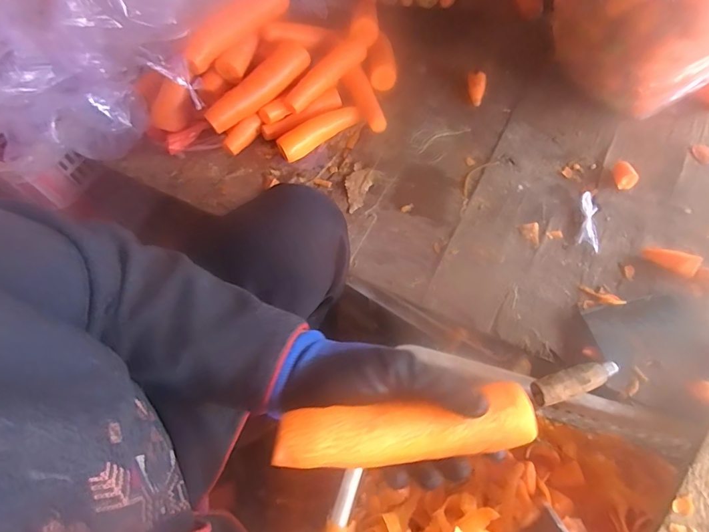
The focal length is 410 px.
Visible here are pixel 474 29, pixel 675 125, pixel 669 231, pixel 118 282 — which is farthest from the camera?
pixel 474 29

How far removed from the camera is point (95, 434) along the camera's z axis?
0.20m

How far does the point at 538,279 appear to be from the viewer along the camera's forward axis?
21.27 inches

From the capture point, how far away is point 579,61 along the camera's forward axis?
0.64m

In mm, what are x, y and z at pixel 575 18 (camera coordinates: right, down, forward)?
(325, -364, 591)

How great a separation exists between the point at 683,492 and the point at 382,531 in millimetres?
325

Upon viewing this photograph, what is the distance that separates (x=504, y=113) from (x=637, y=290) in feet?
1.13

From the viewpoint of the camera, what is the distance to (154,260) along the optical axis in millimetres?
332

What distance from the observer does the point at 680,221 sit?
1.839ft

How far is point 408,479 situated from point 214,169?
0.57 meters

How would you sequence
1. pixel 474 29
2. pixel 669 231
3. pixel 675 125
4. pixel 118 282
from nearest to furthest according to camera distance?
pixel 118 282 → pixel 669 231 → pixel 675 125 → pixel 474 29

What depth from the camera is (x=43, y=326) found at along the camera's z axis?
0.21m

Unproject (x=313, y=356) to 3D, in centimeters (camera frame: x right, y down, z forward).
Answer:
(-3.0, 6.7, 30.3)

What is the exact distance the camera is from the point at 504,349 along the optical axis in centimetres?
51.6

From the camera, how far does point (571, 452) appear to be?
1.792 feet

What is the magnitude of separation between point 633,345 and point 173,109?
0.75 meters

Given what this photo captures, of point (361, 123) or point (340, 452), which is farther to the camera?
point (361, 123)

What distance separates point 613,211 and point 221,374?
1.868ft

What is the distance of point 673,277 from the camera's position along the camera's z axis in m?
0.52

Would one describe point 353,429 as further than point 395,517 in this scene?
No

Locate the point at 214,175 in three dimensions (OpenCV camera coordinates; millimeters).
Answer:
(-226, -147, 676)

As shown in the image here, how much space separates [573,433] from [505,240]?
28.8 centimetres

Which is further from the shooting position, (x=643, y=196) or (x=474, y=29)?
(x=474, y=29)
